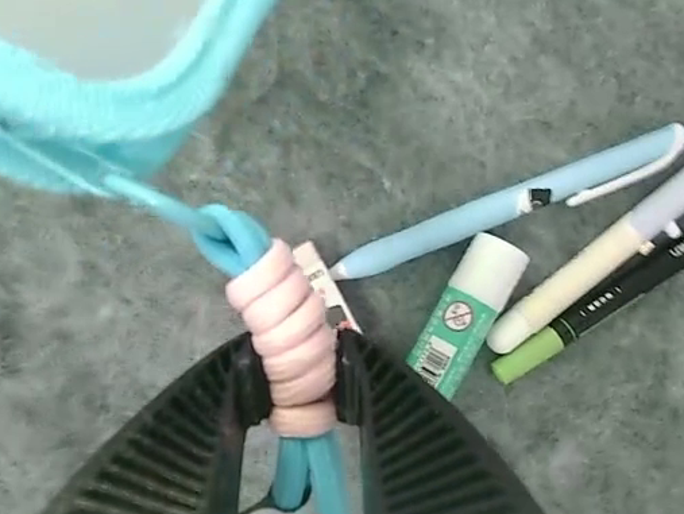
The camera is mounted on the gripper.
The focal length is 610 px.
Could you work out the distance between the green pen near (x=634, y=279) and the glue stick near (x=464, y=321) in mm? No need to be exact. Answer: 71 millimeters
Tell me the distance from the viewpoint to the blue pen near (x=511, y=207). Use mm. No need to be exact. Answer: 220 millimeters
What depth would a depth sensor at the camera report for the pale pen near (x=633, y=247) in mm? No need to be exact. Answer: 225 millimeters
Could you tell me how far apart the point at (x=223, y=460) and the pale pen near (x=633, y=247) really are in mm? No need to be exact. Answer: 184 millimeters
